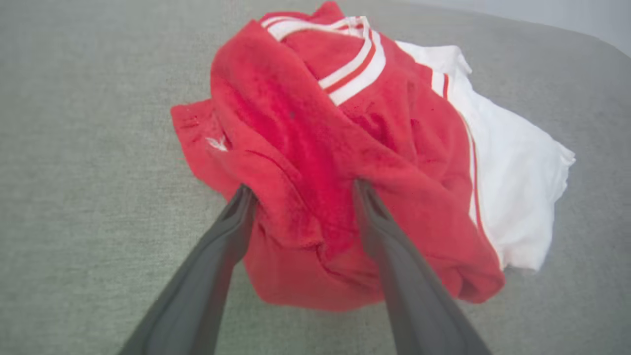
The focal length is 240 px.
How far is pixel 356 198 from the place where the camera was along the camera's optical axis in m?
0.094

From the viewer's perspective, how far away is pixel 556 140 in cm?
20.6

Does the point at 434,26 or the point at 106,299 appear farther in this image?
the point at 434,26

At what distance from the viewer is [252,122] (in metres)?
0.112

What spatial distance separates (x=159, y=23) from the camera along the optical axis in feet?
0.704

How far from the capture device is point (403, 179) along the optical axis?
0.099 metres

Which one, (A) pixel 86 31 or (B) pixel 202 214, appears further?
(A) pixel 86 31

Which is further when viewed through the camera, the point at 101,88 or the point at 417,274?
the point at 101,88

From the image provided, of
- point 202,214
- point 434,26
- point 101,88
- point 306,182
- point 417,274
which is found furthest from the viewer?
point 434,26

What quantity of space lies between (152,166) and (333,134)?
11.4cm

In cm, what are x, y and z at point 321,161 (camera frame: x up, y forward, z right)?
(0.4, 10.6, 0.4)

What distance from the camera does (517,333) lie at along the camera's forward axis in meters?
0.133

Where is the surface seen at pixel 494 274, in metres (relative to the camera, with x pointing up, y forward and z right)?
(-0.049, 0.109, 0.085)

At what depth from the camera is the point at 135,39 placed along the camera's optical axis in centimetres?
19.9

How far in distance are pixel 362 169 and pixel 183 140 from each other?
0.110 metres

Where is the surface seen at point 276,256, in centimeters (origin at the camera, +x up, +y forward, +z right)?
(-3.6, 10.1, -1.5)

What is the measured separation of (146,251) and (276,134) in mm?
92

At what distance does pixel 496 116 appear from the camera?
191 millimetres

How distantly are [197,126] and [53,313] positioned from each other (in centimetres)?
11.7

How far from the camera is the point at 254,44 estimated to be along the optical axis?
0.112m

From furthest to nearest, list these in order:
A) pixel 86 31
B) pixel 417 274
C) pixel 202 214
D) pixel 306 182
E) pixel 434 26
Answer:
pixel 434 26
pixel 86 31
pixel 202 214
pixel 306 182
pixel 417 274

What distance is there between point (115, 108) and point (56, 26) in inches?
5.28

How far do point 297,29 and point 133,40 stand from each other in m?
0.158
